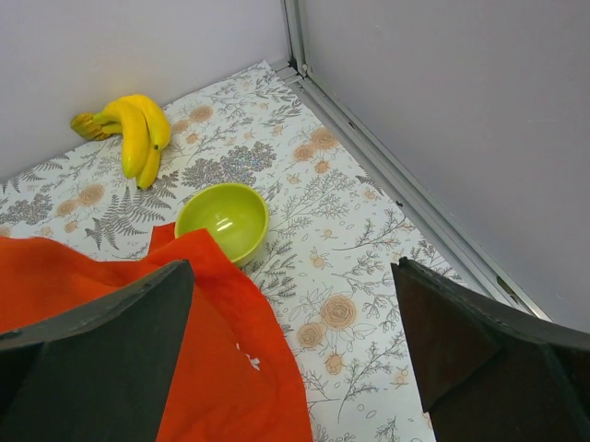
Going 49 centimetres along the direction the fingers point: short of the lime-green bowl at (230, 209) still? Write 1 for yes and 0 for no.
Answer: 0
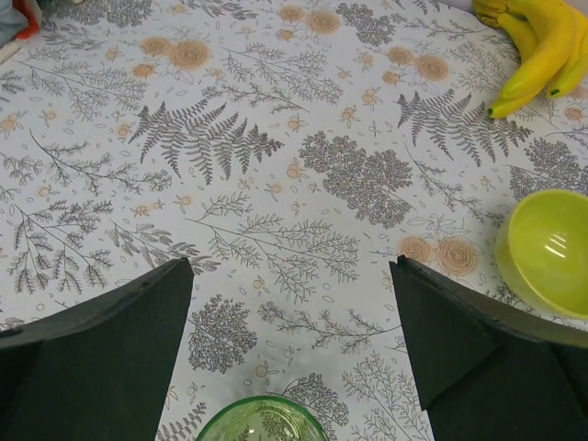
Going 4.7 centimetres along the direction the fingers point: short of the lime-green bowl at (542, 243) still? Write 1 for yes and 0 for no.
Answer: 1
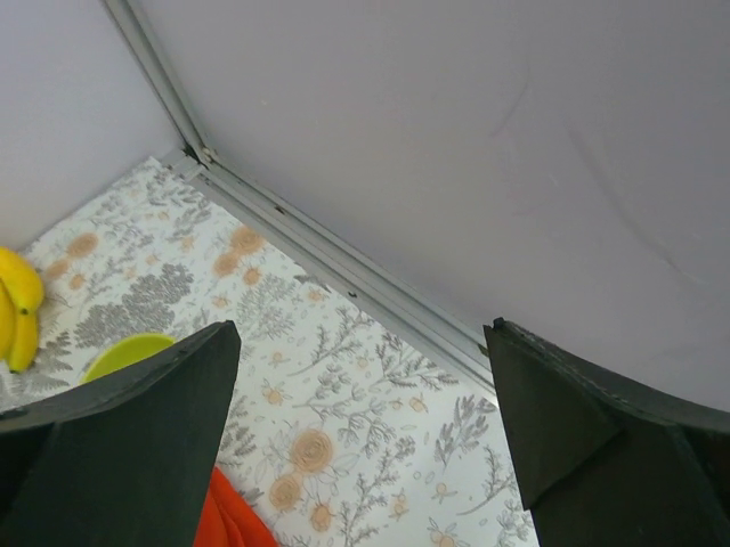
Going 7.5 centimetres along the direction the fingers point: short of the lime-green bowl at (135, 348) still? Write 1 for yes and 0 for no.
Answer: 1
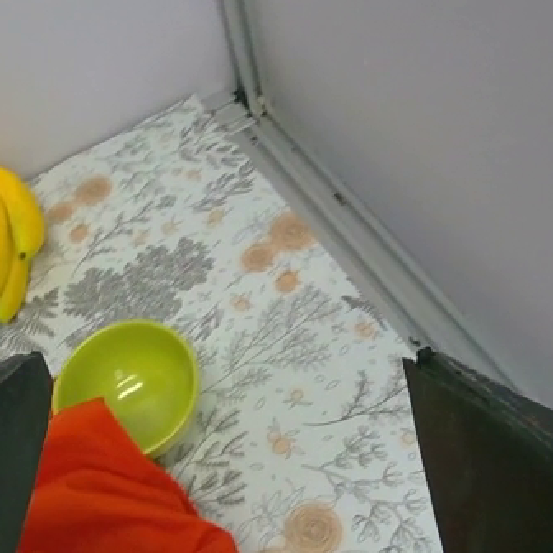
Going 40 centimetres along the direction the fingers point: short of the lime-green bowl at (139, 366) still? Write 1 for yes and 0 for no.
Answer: 0
